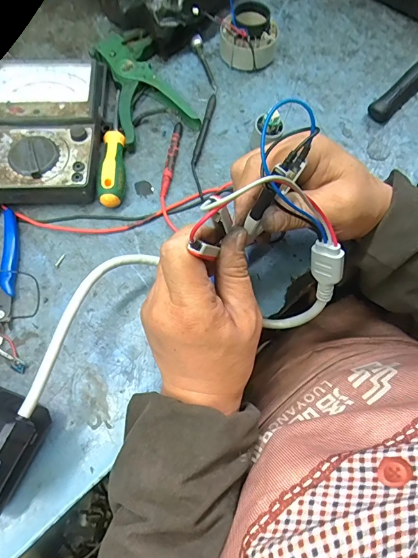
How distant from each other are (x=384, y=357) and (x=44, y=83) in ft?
1.418

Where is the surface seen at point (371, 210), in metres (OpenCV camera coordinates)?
(0.122, -0.051, 0.302)

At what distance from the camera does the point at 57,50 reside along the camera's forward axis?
50.9 cm

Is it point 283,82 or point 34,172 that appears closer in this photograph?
point 34,172

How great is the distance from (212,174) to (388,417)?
288mm

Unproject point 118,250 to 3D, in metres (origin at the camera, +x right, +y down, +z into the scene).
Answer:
(-0.089, -0.027, 0.394)

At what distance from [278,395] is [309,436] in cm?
9.0

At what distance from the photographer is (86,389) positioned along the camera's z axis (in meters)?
0.342

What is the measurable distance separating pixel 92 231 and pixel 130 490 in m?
0.239

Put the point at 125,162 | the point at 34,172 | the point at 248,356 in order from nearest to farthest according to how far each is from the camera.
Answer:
the point at 248,356 < the point at 34,172 < the point at 125,162

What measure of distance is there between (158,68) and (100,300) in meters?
0.303

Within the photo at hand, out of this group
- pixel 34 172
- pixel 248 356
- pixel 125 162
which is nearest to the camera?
pixel 248 356

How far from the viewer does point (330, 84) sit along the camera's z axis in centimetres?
48.8

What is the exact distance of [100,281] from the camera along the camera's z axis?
383 mm

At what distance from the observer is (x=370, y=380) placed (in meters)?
0.306

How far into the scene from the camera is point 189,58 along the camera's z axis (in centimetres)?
50.1

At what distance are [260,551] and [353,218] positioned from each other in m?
0.216

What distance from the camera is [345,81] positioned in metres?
0.488

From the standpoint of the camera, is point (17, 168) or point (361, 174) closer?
point (361, 174)

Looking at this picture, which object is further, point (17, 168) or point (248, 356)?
point (17, 168)

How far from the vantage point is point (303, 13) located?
1.767ft

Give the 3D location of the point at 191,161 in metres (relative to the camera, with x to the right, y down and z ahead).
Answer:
(-0.019, -0.126, 0.433)

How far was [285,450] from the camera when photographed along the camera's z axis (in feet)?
0.860
